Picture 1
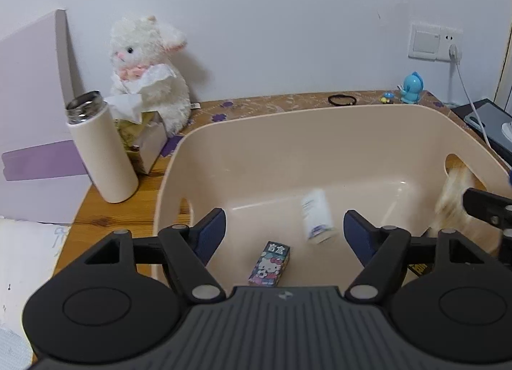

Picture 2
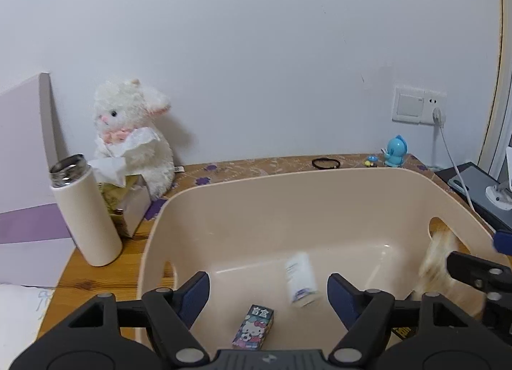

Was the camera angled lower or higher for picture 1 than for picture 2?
lower
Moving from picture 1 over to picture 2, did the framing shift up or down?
up
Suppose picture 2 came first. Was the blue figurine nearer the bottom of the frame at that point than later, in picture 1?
yes
